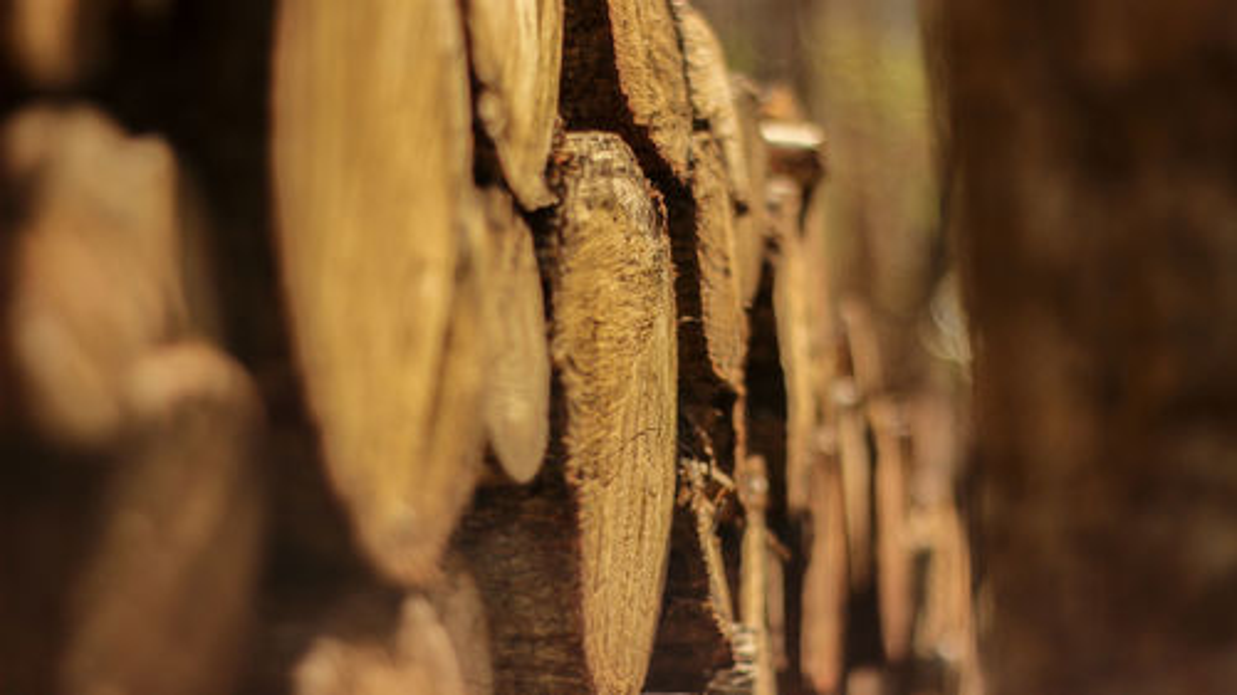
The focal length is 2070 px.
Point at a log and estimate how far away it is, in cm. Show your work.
Position in the image: (515, 345)
Opposite edges: (505, 194), (523, 481)
Span in the image = √((523 - 505)² + (481 - 194)²) = 288 px
Actual span ≈ 9.0 cm
Depth = focal length × actual span / span in the image = 2070 × 9.0 / 288 = 64.7 cm
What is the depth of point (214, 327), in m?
0.511
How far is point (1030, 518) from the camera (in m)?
0.526
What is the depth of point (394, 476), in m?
0.558
